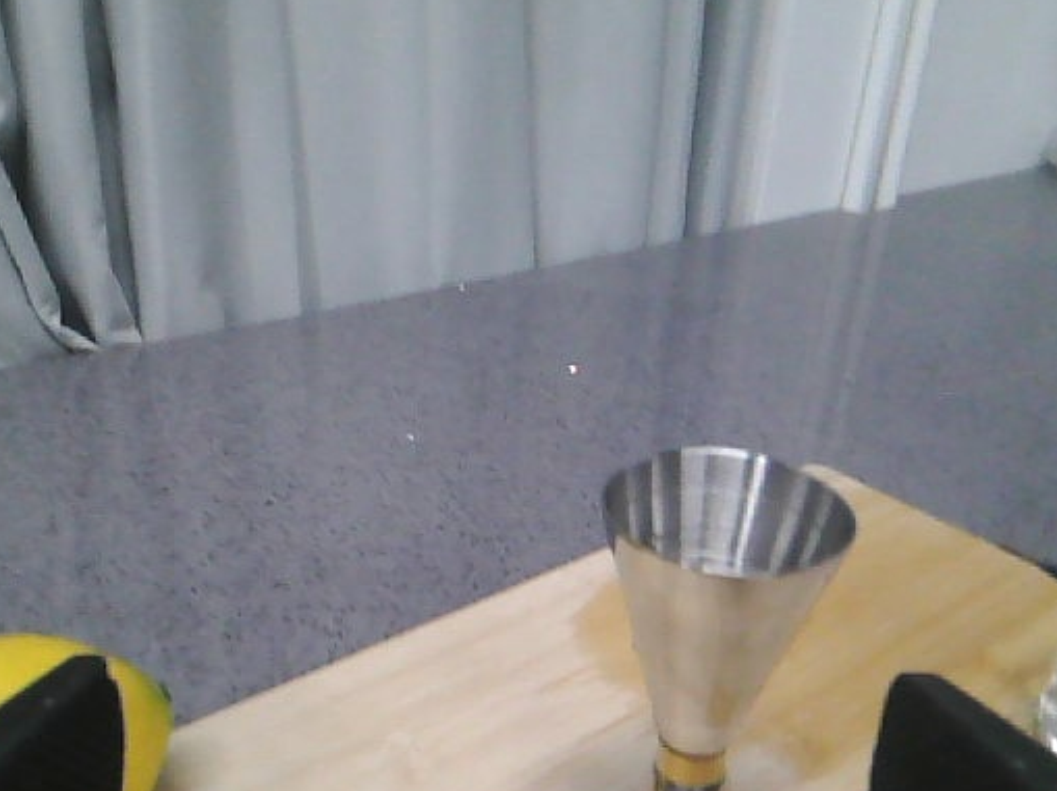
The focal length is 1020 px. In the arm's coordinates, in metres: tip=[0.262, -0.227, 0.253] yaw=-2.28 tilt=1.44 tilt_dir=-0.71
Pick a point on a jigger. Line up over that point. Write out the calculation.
Jigger: at (725, 538)
Spot straight below the gripper: below the picture
Gap right in the picture ≈ 0.045 m
Gap up in the picture ≈ 0.081 m
Picture right, in the arm's axes = (cos(yaw), sin(yaw)) = (cos(-2.28), sin(-2.28)) = (-0.651, -0.759)
Picture up, in the arm's axes = (-sin(yaw), cos(yaw)) = (0.759, -0.651)
Move = gap right × picture right + gap up × picture up = 0.045 × (-0.651, -0.759) + 0.081 × (0.759, -0.651) = (0.032, -0.087) m
Goal = tip + move = (0.262, -0.227) + (0.032, -0.087) = (0.294, -0.314) m
Length of the move = √(0.032² + (-0.087)²) = 0.093 m
Lined up already (within 0.02 m)? 0.093 ≥ 0.02, so no
